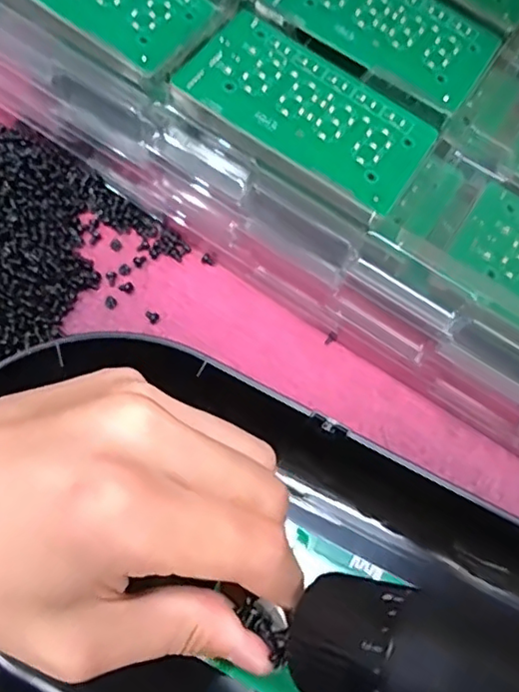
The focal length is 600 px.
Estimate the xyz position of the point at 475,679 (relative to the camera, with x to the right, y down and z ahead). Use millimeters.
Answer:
(46, 70, 126)

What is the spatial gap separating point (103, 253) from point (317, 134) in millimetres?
112

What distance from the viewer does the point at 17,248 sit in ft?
0.88

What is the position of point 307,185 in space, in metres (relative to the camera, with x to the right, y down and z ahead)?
(0.020, -0.066, 0.250)

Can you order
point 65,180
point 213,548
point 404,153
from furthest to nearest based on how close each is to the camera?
point 65,180, point 404,153, point 213,548

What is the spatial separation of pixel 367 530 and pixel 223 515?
0.12 metres

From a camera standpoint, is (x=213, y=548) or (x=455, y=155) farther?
(x=455, y=155)

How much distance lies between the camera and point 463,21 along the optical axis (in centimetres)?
29.5

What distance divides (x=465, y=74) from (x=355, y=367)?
147 millimetres

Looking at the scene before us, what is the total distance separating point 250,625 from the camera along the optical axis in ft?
0.57

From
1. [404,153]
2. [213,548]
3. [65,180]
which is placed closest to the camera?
[213,548]

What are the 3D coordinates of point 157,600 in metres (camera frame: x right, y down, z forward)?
(-0.028, 0.071, 0.168)

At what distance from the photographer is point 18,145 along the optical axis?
11.41 inches

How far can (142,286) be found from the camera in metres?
0.28

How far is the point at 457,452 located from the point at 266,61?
0.637ft

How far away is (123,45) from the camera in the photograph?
26.2cm

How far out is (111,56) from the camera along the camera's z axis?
26.1 centimetres

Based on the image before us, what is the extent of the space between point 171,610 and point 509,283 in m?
0.19

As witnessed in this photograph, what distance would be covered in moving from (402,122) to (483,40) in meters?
0.07

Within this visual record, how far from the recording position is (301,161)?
250mm

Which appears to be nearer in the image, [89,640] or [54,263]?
[89,640]

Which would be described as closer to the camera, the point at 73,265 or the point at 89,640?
the point at 89,640

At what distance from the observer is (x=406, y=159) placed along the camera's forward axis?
26.1cm
